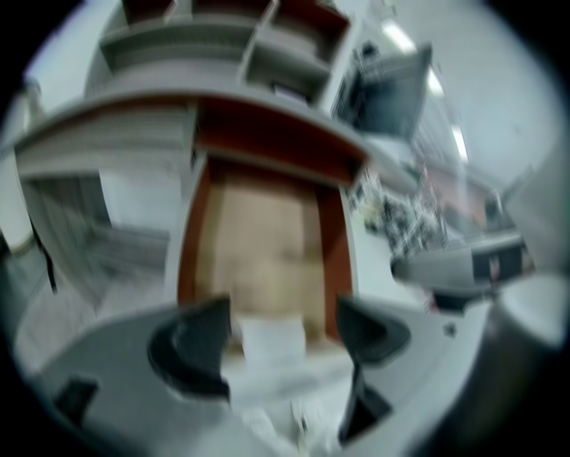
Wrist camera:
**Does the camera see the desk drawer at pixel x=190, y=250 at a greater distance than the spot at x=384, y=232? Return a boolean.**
False

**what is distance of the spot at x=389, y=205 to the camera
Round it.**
280 centimeters

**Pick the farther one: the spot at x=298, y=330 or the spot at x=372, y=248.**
The spot at x=372, y=248

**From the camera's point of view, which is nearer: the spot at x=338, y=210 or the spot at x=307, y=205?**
The spot at x=338, y=210

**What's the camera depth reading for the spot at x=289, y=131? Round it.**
13 centimeters

